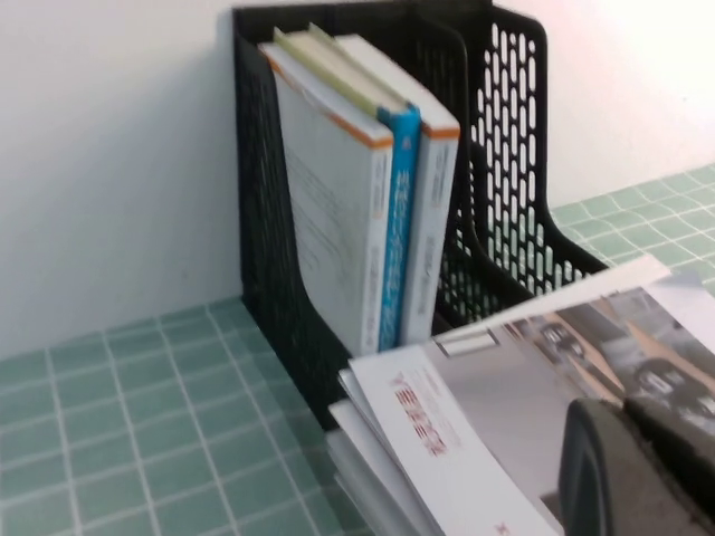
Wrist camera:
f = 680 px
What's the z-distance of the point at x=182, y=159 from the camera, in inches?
22.6

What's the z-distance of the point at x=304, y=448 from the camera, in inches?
20.6

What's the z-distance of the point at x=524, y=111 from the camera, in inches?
23.8

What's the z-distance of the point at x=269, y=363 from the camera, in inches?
23.8

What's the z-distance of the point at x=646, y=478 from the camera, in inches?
3.4

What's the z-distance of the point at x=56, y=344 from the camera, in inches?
24.0

